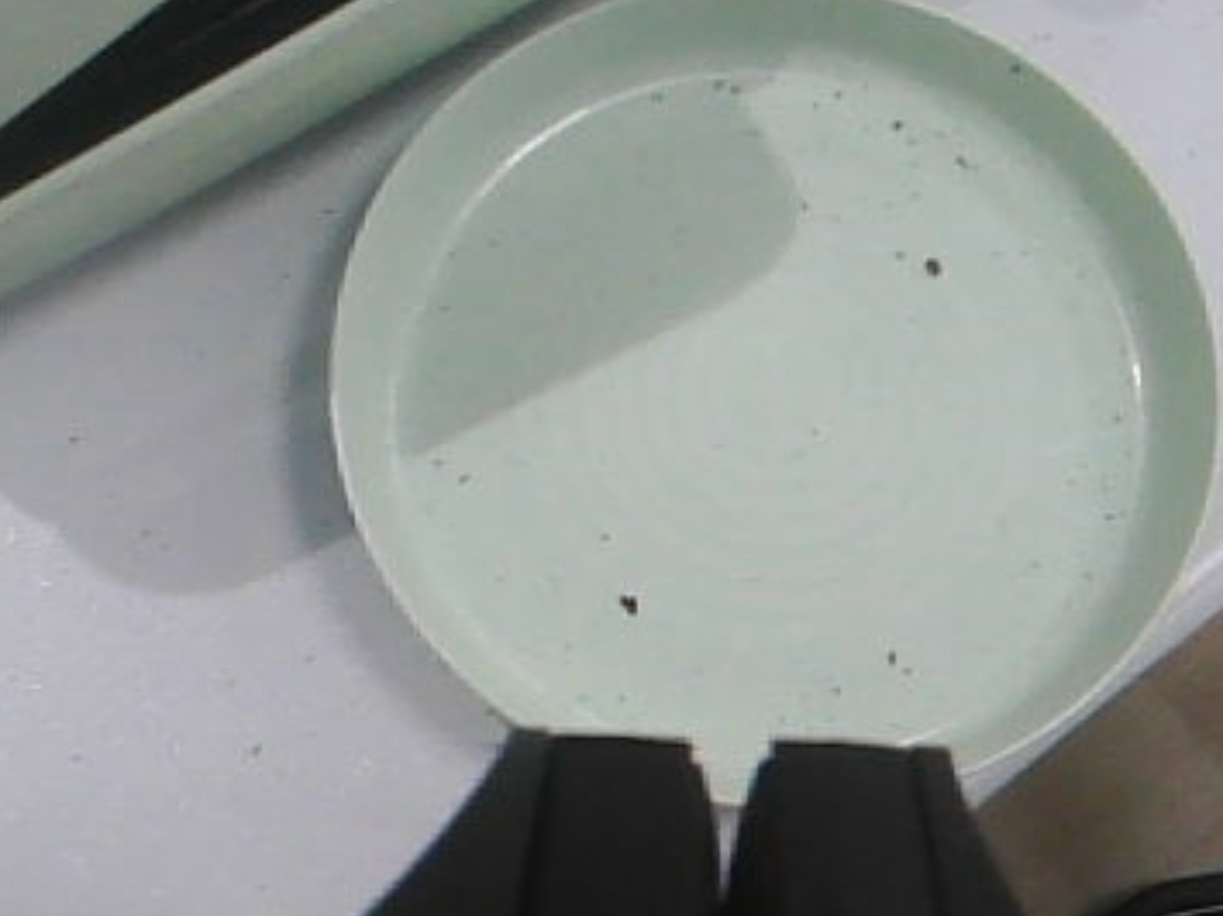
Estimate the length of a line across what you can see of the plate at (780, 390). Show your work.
Real size ≈ 18.3 cm
Opposite edges: (339, 442), (1207, 333)
Apparent size = √((1207 - 339)² + (442 - 333)²) = 875 px
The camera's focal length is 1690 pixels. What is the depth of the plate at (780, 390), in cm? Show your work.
Depth = focal length × real size / apparent size = 1690 × 18.3 / 875 = 35.3 cm
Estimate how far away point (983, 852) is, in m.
0.102
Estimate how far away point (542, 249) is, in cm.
37.0
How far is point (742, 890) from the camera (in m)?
0.105
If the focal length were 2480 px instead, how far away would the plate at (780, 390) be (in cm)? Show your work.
Depth = focal length × real size / apparent size = 2480 × 18.3 / 875 = 51.9 cm
